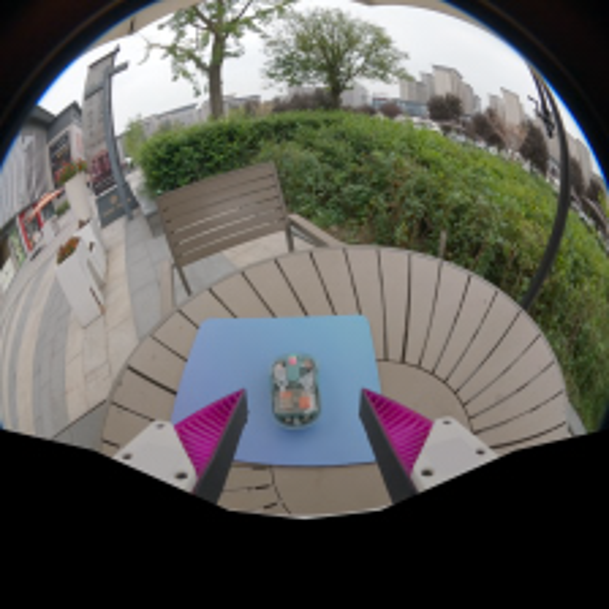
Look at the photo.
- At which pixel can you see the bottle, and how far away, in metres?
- I can't spot any bottle.
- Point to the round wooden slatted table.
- (x=436, y=327)
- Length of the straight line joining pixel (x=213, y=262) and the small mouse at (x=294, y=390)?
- That's roughly 1.830 m.
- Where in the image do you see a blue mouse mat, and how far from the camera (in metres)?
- (x=246, y=371), 0.300 m
